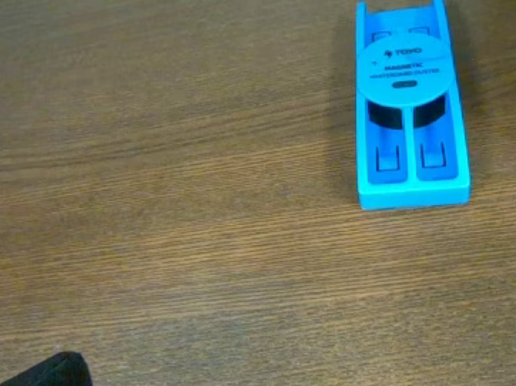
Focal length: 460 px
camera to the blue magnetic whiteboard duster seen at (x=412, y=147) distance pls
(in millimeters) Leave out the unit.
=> 223
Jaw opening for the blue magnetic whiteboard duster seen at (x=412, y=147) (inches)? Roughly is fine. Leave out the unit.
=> 2
